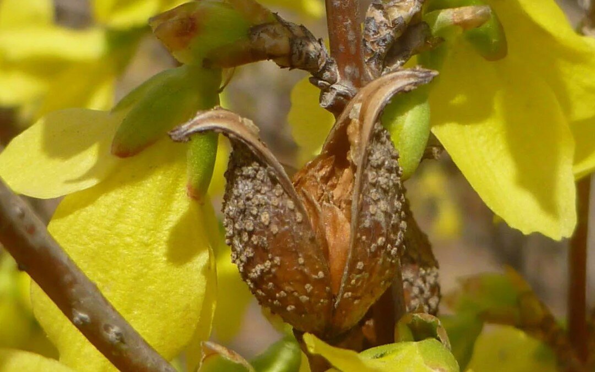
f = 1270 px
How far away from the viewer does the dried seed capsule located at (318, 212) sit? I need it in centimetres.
6.1 cm
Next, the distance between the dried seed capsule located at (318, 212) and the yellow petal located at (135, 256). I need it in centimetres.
1.2 cm
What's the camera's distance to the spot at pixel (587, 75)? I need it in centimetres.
7.0 cm
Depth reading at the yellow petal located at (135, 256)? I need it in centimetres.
6.8 cm
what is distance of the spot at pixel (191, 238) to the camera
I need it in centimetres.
6.9 cm
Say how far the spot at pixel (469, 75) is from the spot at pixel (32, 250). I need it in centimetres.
2.7 cm
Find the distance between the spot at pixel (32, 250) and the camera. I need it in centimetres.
5.6 cm
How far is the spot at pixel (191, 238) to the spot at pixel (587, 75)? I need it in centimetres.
2.3 cm
